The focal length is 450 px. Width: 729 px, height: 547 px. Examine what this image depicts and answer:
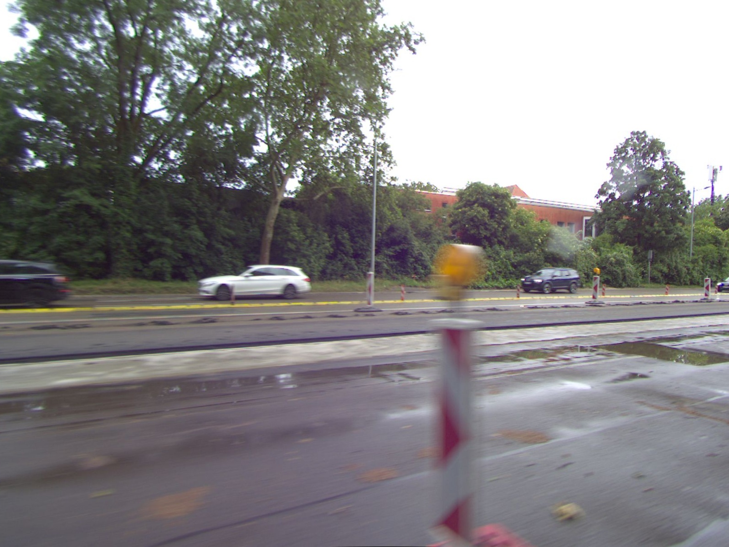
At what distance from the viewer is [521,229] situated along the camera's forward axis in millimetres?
36252

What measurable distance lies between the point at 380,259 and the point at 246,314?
17.0 m

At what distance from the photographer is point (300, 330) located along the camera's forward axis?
955cm

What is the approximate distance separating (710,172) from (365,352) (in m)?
68.0

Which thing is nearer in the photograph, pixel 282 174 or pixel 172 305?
pixel 172 305

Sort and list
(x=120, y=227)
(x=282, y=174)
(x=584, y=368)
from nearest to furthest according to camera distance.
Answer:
(x=584, y=368)
(x=120, y=227)
(x=282, y=174)

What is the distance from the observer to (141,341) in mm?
8130

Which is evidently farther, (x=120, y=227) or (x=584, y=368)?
(x=120, y=227)

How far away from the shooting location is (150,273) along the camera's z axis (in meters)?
22.7

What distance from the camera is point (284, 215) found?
29.3 m

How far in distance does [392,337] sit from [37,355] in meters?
6.07

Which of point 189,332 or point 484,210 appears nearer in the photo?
point 189,332

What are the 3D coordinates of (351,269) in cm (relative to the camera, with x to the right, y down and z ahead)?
(-72, -24, 2713)

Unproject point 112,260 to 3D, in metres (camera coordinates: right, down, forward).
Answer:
(-11.52, -0.58, 21.30)

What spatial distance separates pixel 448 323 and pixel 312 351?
6.18 metres

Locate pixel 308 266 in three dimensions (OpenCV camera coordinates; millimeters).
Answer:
(-2565, -316, 20921)

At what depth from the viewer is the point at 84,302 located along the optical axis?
15237mm

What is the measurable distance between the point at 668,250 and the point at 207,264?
140 ft

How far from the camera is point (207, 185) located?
24504 mm

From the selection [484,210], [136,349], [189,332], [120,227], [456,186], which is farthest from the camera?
[456,186]

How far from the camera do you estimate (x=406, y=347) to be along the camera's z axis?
28.3ft

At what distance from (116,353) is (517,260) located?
104 feet

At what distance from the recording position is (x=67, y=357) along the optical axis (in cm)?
717
